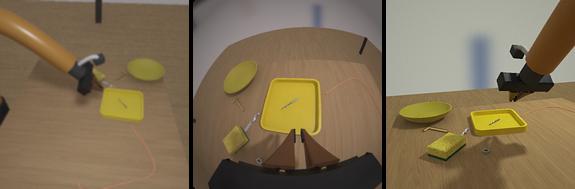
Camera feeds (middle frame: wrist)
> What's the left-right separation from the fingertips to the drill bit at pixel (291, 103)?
left 0.012 meters
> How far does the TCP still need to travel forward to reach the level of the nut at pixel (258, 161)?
0.015 meters
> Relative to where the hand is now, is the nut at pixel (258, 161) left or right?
left
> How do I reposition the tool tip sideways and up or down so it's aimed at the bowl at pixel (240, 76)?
left 0.261 meters / up 0.078 meters
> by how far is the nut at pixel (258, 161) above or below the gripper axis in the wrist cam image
down 0.147 meters
